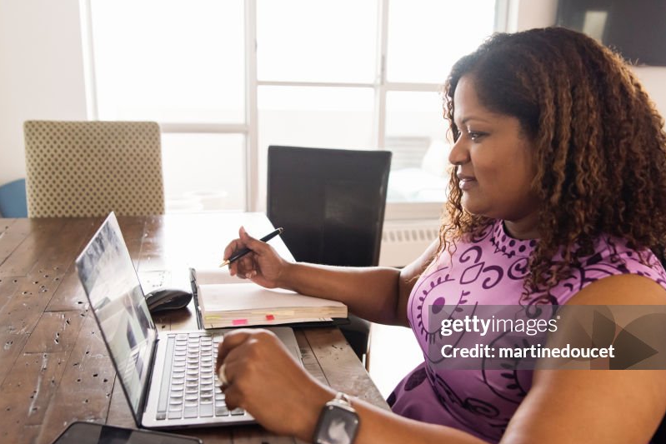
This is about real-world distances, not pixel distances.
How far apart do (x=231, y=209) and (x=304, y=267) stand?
9.02ft

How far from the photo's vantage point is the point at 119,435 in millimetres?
750

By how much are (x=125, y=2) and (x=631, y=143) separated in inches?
132

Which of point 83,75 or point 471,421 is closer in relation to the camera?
point 471,421

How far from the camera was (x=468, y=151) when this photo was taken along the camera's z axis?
98 centimetres

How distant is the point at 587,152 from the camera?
2.79 ft

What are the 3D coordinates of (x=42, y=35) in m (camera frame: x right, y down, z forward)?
(-1.53, -0.98, 3.29)

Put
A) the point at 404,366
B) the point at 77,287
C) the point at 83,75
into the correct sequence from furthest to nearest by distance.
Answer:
the point at 83,75
the point at 404,366
the point at 77,287

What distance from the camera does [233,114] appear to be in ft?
12.6

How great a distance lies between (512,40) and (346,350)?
573mm

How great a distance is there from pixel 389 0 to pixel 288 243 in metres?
2.37

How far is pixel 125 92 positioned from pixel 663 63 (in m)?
3.52

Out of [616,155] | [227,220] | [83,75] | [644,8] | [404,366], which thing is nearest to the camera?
[616,155]

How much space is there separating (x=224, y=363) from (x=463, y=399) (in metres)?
0.44

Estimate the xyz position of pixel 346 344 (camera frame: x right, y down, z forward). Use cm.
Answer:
(2, 22, 109)

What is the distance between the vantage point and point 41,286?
1389 millimetres

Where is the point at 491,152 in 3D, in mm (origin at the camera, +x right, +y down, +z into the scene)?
(237, -103, 914)

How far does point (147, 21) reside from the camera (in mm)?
3591

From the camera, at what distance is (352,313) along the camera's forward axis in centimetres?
137

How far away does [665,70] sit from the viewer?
4247 millimetres

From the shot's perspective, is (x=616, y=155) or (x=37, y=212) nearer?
(x=616, y=155)

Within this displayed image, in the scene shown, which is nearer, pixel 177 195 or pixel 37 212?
pixel 37 212

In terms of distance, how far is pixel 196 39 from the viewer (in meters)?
3.69
